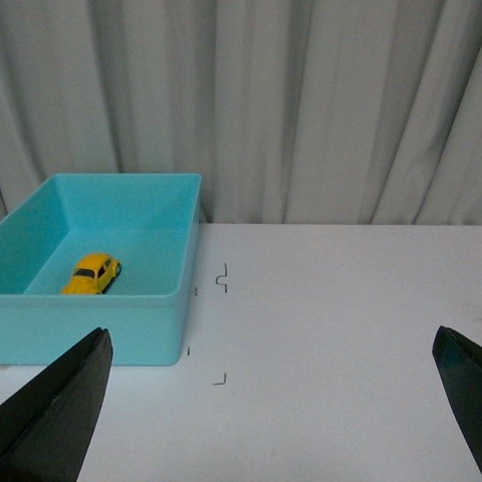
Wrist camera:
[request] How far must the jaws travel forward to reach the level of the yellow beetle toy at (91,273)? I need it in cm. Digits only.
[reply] 33.1
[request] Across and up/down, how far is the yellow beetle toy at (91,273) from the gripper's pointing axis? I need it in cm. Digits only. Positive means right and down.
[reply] (-17.8, 20.4)
